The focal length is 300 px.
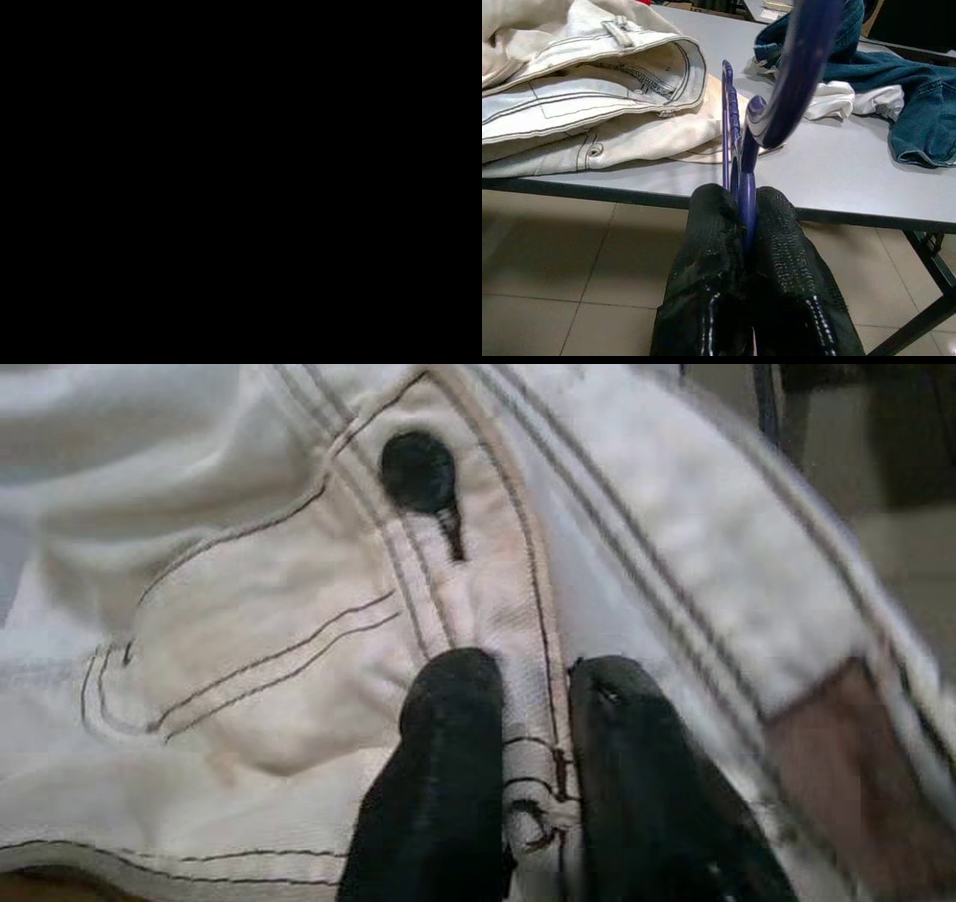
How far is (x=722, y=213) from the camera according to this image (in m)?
0.072

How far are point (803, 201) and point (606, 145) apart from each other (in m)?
0.182

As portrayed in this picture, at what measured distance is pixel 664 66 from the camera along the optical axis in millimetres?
319

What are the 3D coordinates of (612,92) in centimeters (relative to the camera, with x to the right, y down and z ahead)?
(-9.0, -6.6, 24.9)

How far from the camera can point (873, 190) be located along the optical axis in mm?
301

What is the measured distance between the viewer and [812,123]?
0.395 meters

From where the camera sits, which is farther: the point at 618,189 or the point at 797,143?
the point at 797,143

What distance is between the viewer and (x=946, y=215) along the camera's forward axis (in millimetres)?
290

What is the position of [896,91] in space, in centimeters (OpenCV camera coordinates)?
(25.1, -11.2, 41.7)

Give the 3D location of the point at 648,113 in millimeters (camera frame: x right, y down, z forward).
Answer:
(-65, -54, 279)

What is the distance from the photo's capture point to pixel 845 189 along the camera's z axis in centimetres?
29.4

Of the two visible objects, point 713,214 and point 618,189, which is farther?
point 618,189

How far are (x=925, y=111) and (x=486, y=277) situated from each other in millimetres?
1143

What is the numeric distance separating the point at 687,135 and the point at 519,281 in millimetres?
896

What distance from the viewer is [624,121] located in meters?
0.269

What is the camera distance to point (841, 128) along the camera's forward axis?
0.395m

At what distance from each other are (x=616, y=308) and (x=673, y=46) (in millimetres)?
813

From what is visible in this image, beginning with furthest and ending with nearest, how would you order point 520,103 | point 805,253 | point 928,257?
point 928,257 → point 520,103 → point 805,253

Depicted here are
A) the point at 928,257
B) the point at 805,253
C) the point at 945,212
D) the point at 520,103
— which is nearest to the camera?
the point at 805,253

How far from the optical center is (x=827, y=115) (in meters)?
0.412

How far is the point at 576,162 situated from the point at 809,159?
0.231 m

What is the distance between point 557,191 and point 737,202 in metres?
0.207

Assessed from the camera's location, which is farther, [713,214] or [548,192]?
[548,192]
